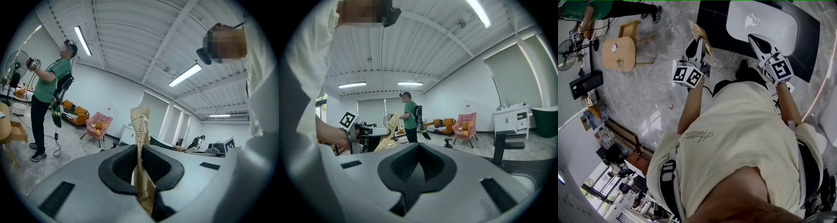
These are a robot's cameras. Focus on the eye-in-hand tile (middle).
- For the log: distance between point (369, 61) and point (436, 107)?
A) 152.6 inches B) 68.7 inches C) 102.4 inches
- A) 152.6 inches
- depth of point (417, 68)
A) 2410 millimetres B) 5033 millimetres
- A) 2410 millimetres
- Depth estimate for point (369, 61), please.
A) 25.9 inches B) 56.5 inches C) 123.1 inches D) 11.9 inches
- B) 56.5 inches
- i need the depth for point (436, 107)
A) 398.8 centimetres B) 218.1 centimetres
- A) 398.8 centimetres
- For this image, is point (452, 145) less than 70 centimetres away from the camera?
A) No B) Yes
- A) No
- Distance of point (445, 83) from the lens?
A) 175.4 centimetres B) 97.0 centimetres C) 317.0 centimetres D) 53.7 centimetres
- C) 317.0 centimetres
